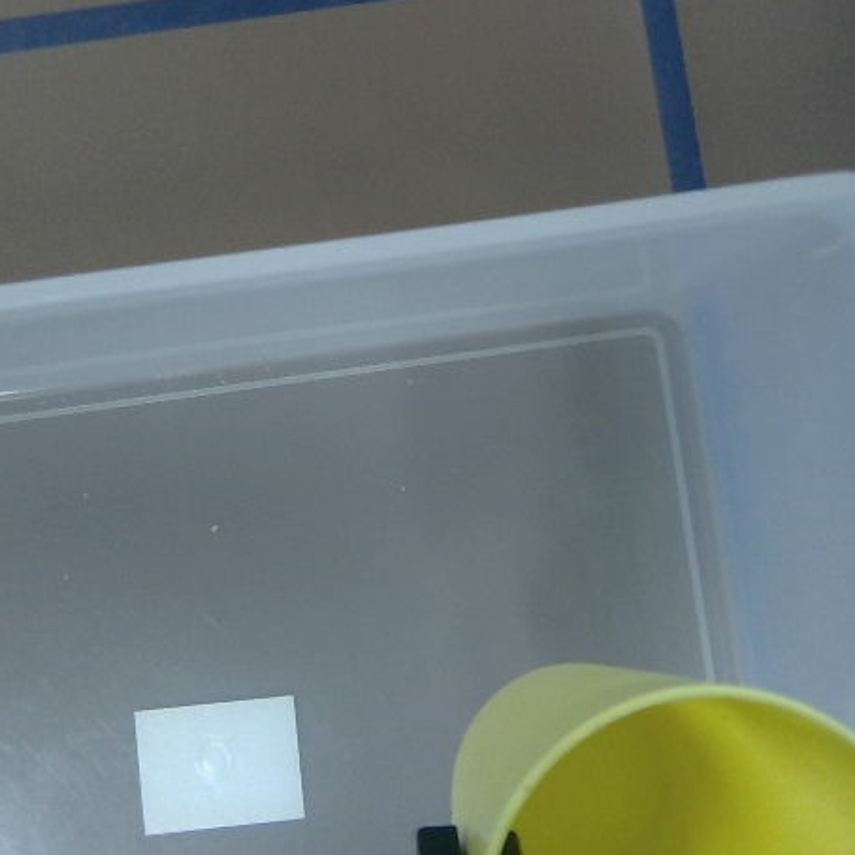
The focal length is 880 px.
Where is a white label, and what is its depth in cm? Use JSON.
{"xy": [219, 765], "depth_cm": 24.7}
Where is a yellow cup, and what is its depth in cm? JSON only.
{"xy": [675, 784], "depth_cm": 21.3}
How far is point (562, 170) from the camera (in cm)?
25.8
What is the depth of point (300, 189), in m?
0.255
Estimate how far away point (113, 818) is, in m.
0.246
